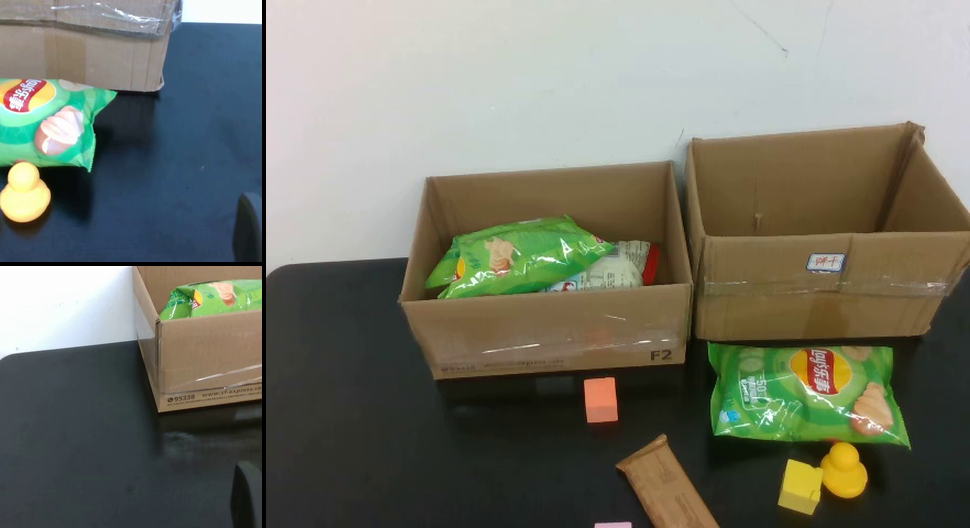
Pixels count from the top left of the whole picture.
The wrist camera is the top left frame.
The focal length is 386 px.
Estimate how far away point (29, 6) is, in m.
0.424
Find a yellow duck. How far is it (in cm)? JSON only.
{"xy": [24, 193], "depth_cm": 36.2}
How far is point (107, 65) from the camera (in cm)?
48.4
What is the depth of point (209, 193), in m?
0.410
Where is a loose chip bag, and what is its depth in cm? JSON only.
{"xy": [9, 121], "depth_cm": 38.3}
